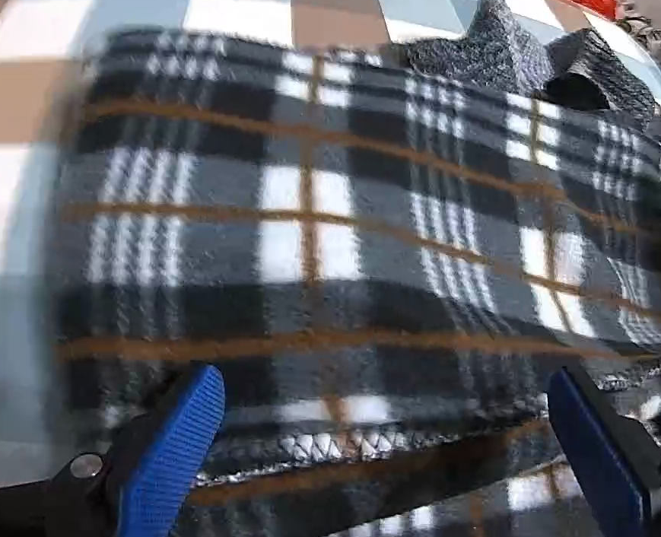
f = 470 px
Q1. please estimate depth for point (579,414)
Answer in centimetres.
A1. 8.7 cm

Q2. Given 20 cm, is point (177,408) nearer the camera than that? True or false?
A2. true

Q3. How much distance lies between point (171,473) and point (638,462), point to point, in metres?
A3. 0.088 m

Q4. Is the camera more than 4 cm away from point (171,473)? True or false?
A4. true

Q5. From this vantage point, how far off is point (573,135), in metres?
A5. 0.194 m

